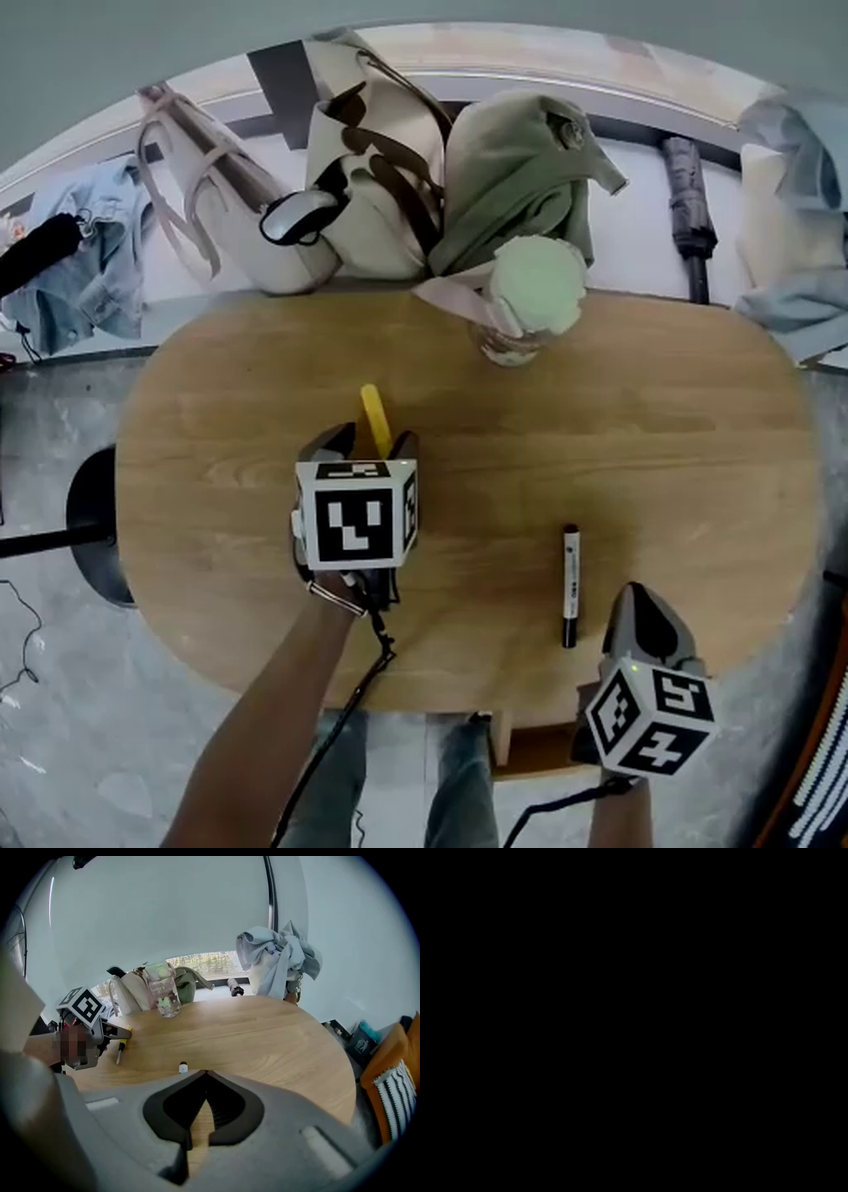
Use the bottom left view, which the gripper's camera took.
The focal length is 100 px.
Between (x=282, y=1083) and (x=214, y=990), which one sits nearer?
(x=282, y=1083)

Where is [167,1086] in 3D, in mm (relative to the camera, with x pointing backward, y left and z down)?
(-71, 34, 53)

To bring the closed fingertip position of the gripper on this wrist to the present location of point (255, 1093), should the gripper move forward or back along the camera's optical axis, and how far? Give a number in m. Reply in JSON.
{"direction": "back", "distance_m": 0.046}

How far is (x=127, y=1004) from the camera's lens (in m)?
0.374

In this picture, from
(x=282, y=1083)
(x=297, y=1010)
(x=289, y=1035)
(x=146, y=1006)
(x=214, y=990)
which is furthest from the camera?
(x=214, y=990)

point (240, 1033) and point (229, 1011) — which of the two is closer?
point (240, 1033)

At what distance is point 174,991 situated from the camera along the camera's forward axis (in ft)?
0.954

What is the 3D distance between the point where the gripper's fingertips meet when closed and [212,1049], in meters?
0.107

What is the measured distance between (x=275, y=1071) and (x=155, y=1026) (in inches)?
13.11

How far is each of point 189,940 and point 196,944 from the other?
4.8 cm

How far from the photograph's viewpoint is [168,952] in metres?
0.484

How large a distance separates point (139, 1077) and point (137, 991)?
0.345 m

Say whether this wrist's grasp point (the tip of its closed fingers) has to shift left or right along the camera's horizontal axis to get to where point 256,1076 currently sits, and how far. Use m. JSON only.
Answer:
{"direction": "right", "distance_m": 0.093}

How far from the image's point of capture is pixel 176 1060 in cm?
19.5

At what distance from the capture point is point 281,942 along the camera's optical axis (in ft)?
0.882

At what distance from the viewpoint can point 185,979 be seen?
0.355 metres

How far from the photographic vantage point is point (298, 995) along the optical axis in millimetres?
384

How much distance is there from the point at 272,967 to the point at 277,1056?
0.323 meters

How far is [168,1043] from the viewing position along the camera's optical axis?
0.774ft

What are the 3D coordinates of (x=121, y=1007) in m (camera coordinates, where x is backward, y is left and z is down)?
(-0.389, 0.420, -0.069)

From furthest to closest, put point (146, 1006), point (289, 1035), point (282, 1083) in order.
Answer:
1. point (146, 1006)
2. point (289, 1035)
3. point (282, 1083)

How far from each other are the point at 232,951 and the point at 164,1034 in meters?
0.619

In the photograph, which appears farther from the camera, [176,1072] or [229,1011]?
[229,1011]

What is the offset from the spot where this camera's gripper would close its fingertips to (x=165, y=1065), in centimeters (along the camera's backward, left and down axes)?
(-8.1, 8.2, 3.8)

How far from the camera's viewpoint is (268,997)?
14.56 inches

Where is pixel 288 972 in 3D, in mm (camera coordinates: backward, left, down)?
(-311, -330, -202)

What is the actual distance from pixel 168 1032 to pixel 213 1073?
0.684ft
